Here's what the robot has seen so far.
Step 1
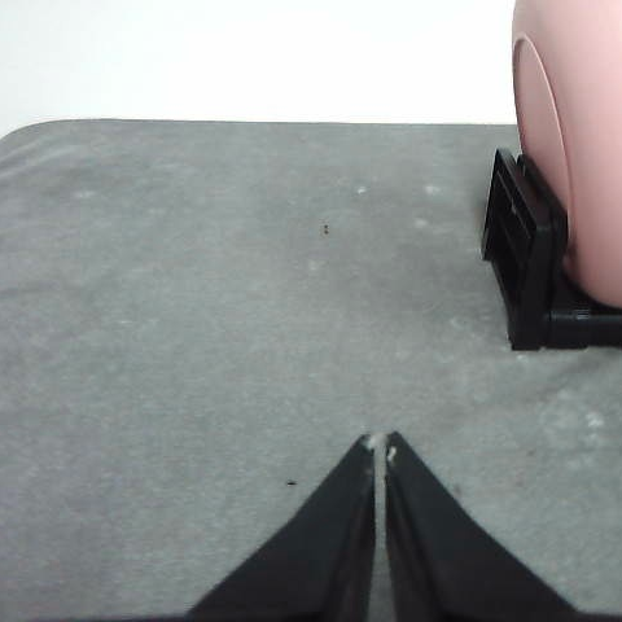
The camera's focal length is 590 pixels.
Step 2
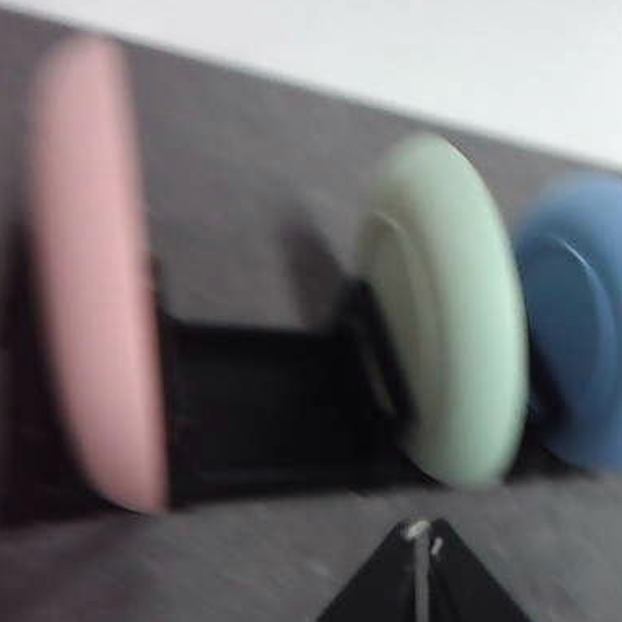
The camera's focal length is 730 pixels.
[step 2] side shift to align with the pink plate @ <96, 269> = 10.2 cm left.
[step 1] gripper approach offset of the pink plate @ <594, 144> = 16.1 cm.
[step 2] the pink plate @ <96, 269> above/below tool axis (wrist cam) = 1.9 cm up.
